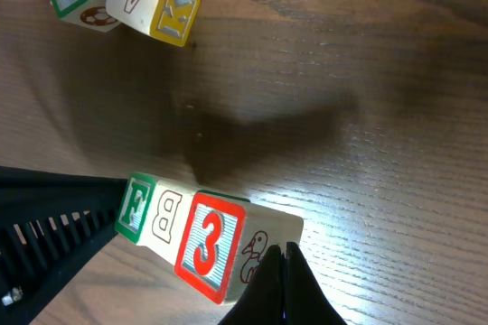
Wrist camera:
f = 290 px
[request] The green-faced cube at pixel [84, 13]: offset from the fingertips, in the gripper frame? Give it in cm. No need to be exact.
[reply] Move the gripper 11 cm to the left, 8 cm up and 11 cm forward.
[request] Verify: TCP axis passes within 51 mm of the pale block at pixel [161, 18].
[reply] Nope
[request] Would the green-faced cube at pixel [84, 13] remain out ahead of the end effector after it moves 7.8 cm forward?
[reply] Yep
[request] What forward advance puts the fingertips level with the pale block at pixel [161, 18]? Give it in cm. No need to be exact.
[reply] About 9 cm, forward only.
